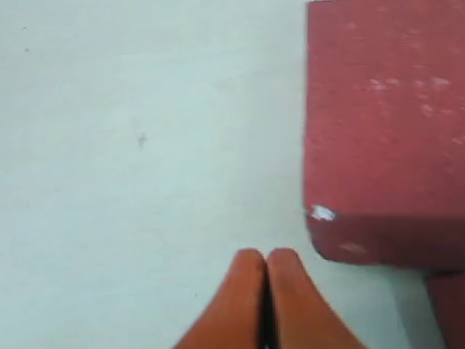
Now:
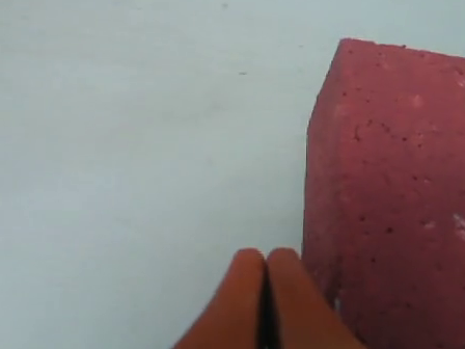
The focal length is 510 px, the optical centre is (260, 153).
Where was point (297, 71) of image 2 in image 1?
[29, 54]
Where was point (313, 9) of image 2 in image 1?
out of view
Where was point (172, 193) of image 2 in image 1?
out of view
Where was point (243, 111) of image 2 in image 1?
out of view
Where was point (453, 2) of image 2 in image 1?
out of view
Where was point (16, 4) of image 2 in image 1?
out of view
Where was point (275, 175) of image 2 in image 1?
[19, 153]
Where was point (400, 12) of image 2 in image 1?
out of view
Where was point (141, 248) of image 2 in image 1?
out of view
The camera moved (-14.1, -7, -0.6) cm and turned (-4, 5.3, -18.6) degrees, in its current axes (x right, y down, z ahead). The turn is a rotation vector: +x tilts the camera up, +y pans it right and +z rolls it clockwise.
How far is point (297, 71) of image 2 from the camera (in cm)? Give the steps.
Same point in image 1: (29, 54)
Lens distortion: small
Corrected for the turn = (29, 54) rotated by (4, -5.3, 18.6) degrees = (18, -70)
Shift in x = 18 - 297 = -279 px
Pixels from centre = 18 - 260 = -242 px
Depth = (focal length · move right - pixels from centre · move ahead) / shift = (510 · (-14.1) - (-242) · (-0.6)) / (-279) = (-7191 - 145.2) / (-279) = -7336.2 / (-279) = 26.3 cm
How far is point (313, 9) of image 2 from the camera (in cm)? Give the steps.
Same point in image 1: out of view, so can't triangulate
Depth ≈ 27.6 cm
